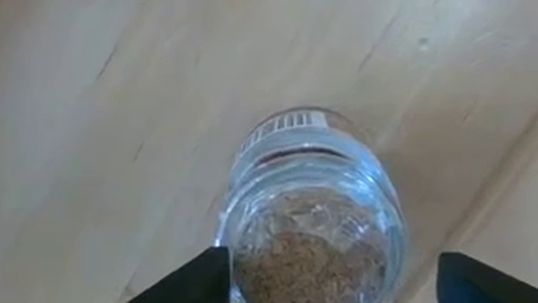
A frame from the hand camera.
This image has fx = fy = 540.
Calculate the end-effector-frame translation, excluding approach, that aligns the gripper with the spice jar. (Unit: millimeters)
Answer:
left by 5 millimetres and up by 12 millimetres
